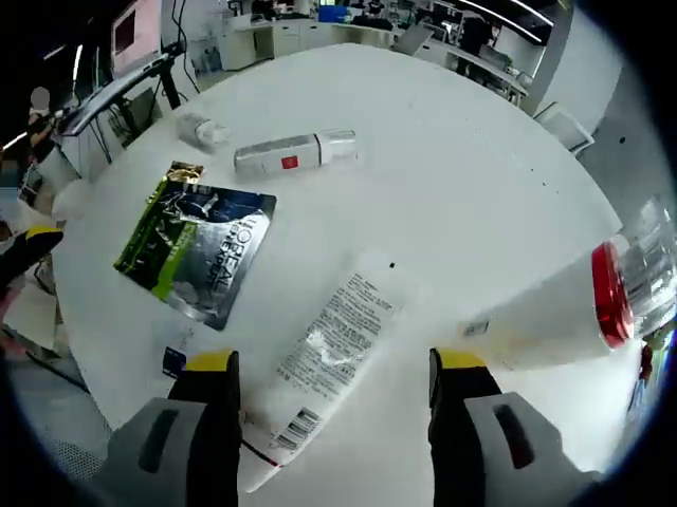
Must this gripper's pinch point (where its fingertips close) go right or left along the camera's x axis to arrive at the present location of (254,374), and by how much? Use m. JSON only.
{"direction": "left", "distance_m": 0.065}

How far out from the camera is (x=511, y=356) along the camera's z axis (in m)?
0.135

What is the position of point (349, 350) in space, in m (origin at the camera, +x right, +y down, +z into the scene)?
(0.011, 0.065, 0.141)

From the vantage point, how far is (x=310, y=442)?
4.31 inches

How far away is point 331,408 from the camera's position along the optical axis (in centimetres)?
12.2

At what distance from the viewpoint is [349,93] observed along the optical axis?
315 mm

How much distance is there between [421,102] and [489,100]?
361 mm

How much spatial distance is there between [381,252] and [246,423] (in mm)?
164

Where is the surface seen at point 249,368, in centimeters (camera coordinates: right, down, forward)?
(-5.8, 7.8, 13.1)

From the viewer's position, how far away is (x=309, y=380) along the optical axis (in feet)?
0.428

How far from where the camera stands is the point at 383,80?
0.366 metres

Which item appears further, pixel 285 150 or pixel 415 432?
pixel 285 150

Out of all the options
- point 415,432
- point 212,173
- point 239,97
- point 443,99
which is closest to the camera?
point 415,432

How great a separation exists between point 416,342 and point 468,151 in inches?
10.92

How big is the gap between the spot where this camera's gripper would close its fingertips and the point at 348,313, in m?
0.029

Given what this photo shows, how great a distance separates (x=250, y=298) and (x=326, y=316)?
0.187 feet

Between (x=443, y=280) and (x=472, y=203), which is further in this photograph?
(x=472, y=203)

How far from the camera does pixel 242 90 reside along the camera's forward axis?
0.330 m

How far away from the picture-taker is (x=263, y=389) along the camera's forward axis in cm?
12.5

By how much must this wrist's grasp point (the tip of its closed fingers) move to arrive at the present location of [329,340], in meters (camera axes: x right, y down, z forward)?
(-0.014, 0.003, 0.016)

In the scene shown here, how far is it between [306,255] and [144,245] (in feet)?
0.558

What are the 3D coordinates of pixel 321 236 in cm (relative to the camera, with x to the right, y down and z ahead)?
(-1.0, -1.5, 18.0)

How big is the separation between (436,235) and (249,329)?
17.3 cm

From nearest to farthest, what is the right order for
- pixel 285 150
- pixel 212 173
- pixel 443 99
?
pixel 285 150 < pixel 212 173 < pixel 443 99

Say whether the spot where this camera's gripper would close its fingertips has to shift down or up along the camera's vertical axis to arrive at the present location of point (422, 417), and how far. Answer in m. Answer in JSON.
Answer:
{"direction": "down", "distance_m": 0.061}

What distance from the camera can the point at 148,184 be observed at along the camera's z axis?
0.208 m

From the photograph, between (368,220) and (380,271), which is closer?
(380,271)
